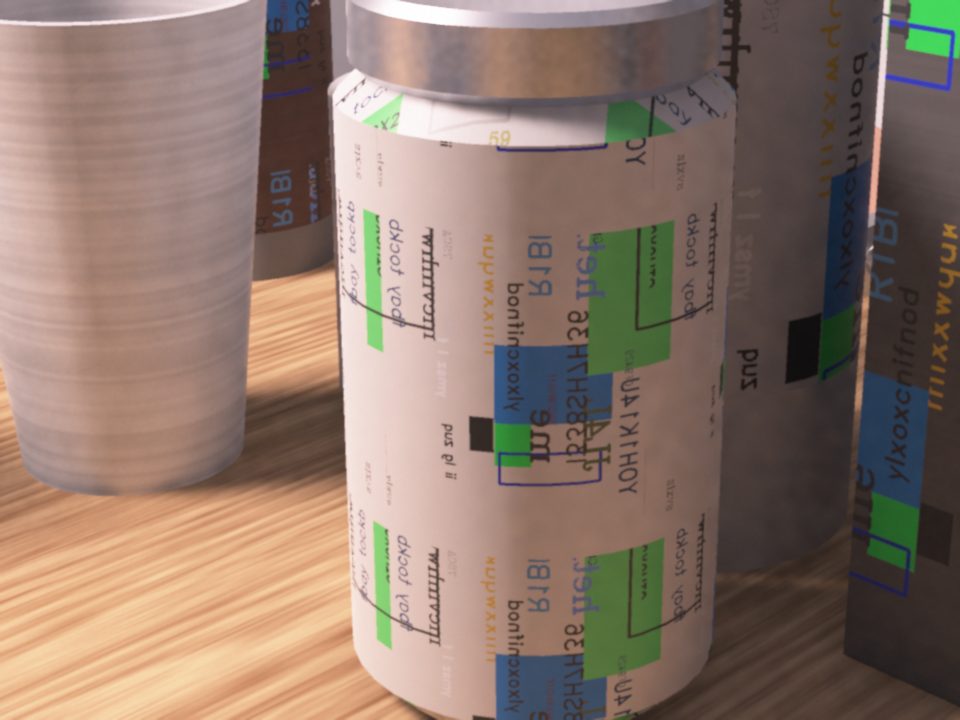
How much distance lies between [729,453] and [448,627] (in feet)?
0.28

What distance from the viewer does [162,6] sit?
45.7 centimetres

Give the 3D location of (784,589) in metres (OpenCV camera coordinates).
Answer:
(0.063, 0.048, 0.396)

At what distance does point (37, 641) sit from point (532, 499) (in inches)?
4.63

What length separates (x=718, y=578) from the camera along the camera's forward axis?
0.40m

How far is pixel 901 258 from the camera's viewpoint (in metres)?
0.34

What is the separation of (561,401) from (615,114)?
4.8 centimetres

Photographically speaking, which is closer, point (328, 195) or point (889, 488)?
point (889, 488)

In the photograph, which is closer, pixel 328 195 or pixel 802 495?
pixel 802 495

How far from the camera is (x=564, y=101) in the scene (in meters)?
0.30

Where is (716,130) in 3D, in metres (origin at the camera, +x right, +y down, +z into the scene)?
(0.039, -0.038, 0.314)

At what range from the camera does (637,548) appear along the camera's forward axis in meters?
0.33

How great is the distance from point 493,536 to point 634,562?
26 millimetres

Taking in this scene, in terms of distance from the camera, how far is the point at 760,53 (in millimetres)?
362

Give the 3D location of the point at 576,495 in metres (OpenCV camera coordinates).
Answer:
(0.016, 0.023, 0.321)

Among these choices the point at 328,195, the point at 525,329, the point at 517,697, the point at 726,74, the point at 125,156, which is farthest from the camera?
the point at 328,195

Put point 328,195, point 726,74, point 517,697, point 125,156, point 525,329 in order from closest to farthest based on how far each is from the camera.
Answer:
point 525,329, point 517,697, point 726,74, point 125,156, point 328,195

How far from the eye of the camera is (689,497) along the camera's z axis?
33.4 centimetres

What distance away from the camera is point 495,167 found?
0.30 m

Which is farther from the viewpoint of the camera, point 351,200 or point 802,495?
point 802,495

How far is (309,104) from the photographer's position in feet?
1.87

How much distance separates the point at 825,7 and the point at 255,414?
0.624 feet
